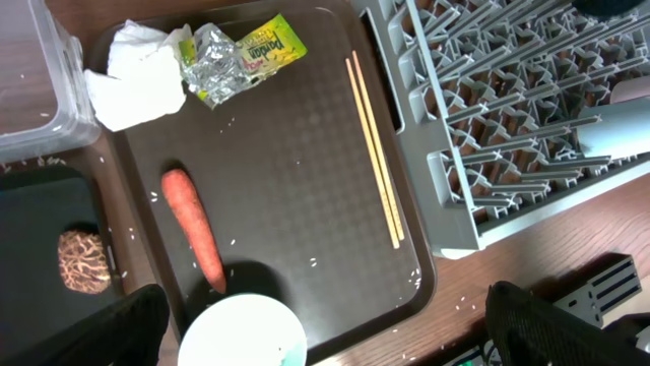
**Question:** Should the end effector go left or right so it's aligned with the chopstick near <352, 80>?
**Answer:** right

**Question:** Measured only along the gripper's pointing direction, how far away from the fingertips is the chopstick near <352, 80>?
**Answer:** 34.3 centimeters

